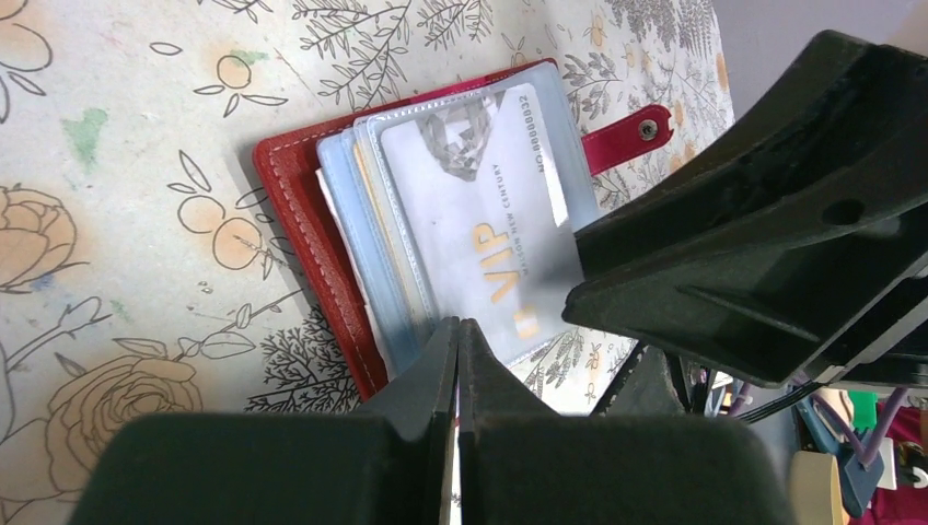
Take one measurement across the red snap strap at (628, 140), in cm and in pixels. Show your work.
True size ≈ 1.7 cm
Edge pixels: (620, 121), (636, 157)
Size in the image = sqrt((636 - 620)^2 + (157 - 121)^2) = 39 px
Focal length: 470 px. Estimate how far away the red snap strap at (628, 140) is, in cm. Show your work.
Depth = focal length * true size / size in the image = 470 * 1.7 / 39 = 20.5 cm
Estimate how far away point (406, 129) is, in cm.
13.2
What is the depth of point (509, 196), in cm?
15.2
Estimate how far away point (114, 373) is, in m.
0.092
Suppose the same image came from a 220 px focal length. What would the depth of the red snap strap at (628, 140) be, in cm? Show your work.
Depth = focal length * true size / size in the image = 220 * 1.7 / 39 = 9.6 cm
